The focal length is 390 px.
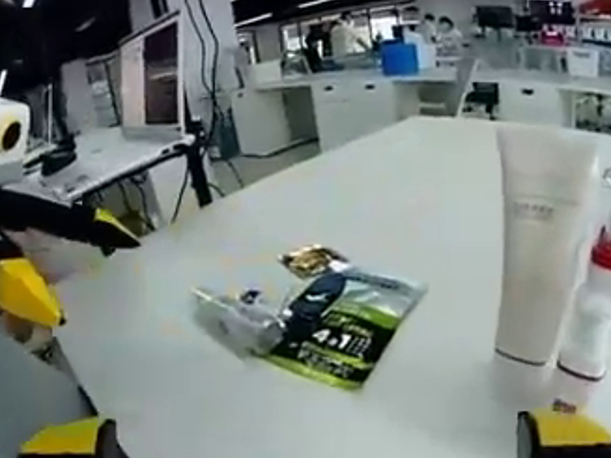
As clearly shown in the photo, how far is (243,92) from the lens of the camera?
3666 millimetres

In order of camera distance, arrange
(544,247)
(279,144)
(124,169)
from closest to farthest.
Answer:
(544,247)
(124,169)
(279,144)

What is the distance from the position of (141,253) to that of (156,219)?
66.71 inches

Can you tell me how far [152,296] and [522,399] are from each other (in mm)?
421

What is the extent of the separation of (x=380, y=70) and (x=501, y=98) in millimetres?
1348

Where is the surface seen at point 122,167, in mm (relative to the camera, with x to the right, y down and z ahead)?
(-315, -108, 620)

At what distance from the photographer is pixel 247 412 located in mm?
281

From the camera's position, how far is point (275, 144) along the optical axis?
3882 millimetres

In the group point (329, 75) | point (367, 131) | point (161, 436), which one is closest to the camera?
point (161, 436)

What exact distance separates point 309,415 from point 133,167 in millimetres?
523

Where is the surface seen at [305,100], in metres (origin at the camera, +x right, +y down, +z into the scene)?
(-0.005, -1.271, 3.736)

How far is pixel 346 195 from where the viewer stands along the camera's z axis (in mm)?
667

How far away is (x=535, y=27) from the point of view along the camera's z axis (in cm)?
378.3

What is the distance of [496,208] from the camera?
0.532 m

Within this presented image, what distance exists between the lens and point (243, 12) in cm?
502.9

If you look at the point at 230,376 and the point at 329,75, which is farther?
the point at 329,75

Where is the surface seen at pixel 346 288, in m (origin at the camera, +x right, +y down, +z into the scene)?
(0.043, 0.063, 0.412)

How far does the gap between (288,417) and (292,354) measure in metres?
0.070

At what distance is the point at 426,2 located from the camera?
4.774m

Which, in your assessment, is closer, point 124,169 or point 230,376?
point 230,376

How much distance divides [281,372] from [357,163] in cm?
59.5

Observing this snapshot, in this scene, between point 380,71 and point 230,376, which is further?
point 380,71

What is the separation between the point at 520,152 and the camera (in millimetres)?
193
